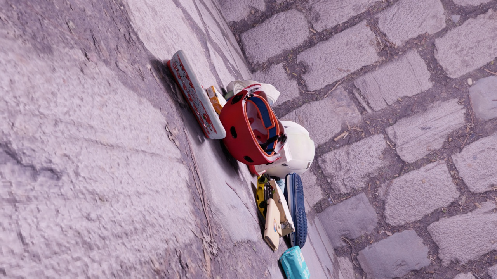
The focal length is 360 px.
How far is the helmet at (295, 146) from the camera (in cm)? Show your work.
Edges: (297, 123), (280, 178)
True span ≈ 21.0 cm
Apparent span = √((297 - 280)² + (178 - 123)²) = 58 px
Depth = focal length × true span / apparent span = 360 × 21.0 / 58 = 130.3 cm
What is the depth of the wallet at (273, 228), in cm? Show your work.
Edges: (275, 203), (271, 248)
True span ≈ 12.2 cm
Apparent span = √((275 - 271)² + (248 - 203)²) = 45 px
Depth = focal length × true span / apparent span = 360 × 12.2 / 45 = 97.6 cm
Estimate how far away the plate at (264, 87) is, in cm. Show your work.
Edges: (226, 88), (279, 94)
True span ≈ 20.8 cm
Apparent span = √((279 - 226)² + (94 - 88)²) = 53 px
Depth = focal length × true span / apparent span = 360 × 20.8 / 53 = 141.3 cm
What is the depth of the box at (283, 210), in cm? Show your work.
Edges: (274, 179), (286, 235)
True span ≈ 17.6 cm
Apparent span = √((286 - 274)² + (235 - 179)²) = 57 px
Depth = focal length × true span / apparent span = 360 × 17.6 / 57 = 111.2 cm
